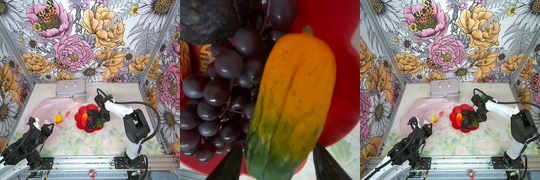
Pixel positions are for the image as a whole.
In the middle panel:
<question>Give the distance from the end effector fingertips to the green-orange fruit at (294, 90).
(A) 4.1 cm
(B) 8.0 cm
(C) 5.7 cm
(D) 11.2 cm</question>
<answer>(C)</answer>
